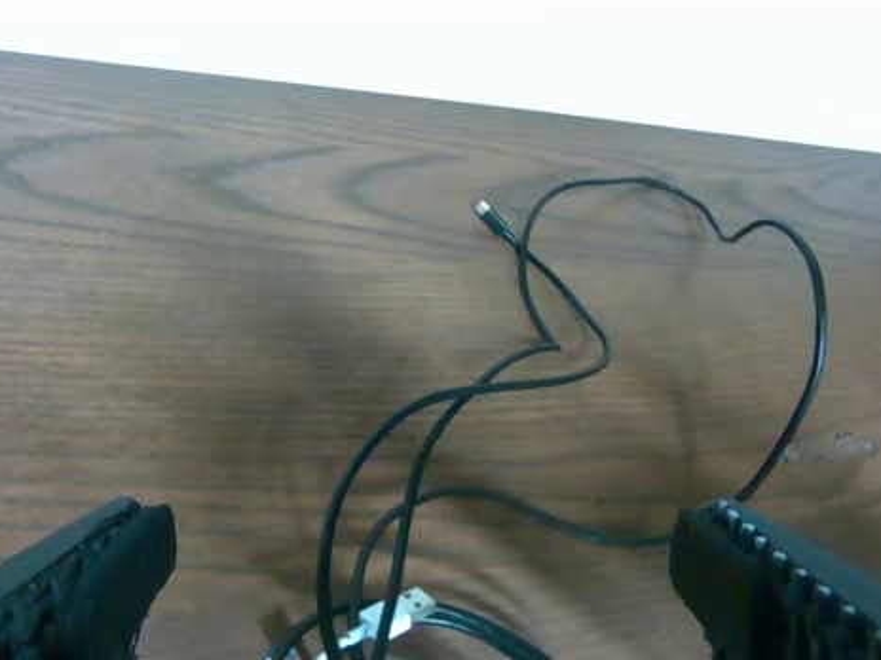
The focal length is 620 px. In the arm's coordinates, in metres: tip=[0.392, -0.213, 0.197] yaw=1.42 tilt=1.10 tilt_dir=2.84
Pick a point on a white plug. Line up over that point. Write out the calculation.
White plug: pixel (416, 604)
Where the gripper would land: below the picture
Offset right in the picture: about 0.056 m
Offset up in the picture: about 0.030 m
Picture right, in the arm's axes = (cos(yaw), sin(yaw)) = (cos(1.42), sin(1.42)) = (0.150, 0.989)
Picture up, in the arm's axes = (-sin(yaw), cos(yaw)) = (-0.989, 0.150)
Move = offset right * picture right + offset up * picture up = 0.056 * (0.150, 0.989) + 0.030 * (-0.989, 0.150) = (-0.021, 0.060) m
Goal = tip + move = (0.392, -0.213) + (-0.021, 0.060) = (0.371, -0.153) m
Length of the move = sqrt((-0.021)^2 + 0.060^2) = 0.064 m
Already lined up (within 0.02 m)? 0.064 >= 0.02, so no
